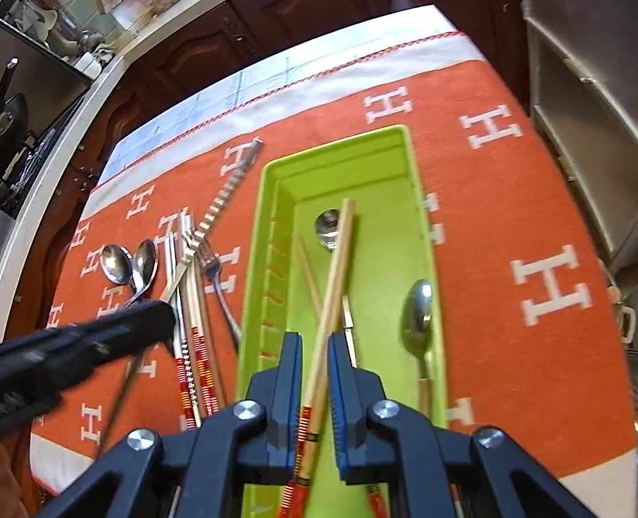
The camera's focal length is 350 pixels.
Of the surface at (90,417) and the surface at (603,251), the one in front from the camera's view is the surface at (90,417).
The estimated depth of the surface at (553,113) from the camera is 29.1 in.
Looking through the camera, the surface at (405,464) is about 2.4 in away.
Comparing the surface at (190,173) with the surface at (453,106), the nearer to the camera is the surface at (453,106).
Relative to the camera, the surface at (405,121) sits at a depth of 11.7 in.
